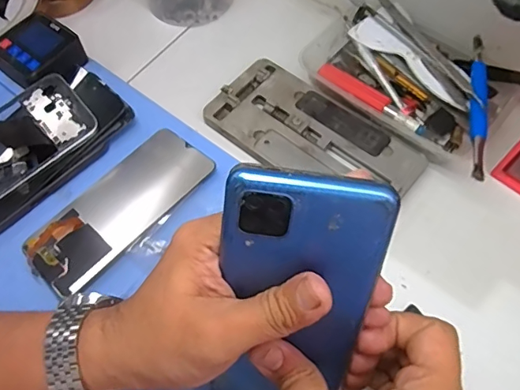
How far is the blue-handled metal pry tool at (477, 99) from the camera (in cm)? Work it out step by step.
Opposite edges: (479, 35), (478, 180)
Physical size across the line of sight ≈ 11.5 cm
Size in the image = √((479 − 478)² + (180 − 35)²) = 145 px
Focal length ≈ 470 px
Depth = focal length × physical size ÷ size in the image = 470 × 11.5 ÷ 145 = 37.3 cm
